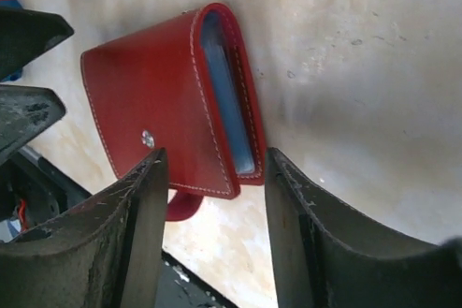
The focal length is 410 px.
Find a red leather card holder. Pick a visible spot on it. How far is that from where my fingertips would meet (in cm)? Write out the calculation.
Where the fingertips would meet: pixel (216, 155), depth ≈ 14.9 cm
Red leather card holder: pixel (146, 73), depth ≈ 17.1 cm
Ahead = object depth − fingertip depth = 17.1 − 14.9 = 2.2 cm
Right of the fingertips ≈ -3.0 cm
Down from the fingertips ≈ -3.1 cm
Distance = √(ahead² + right² + down²) = √(2.2² + (-3.0)² + (-3.1)²) = 4.8 cm
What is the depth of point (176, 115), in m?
0.164
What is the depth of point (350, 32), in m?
0.131
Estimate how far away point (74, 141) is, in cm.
28.9
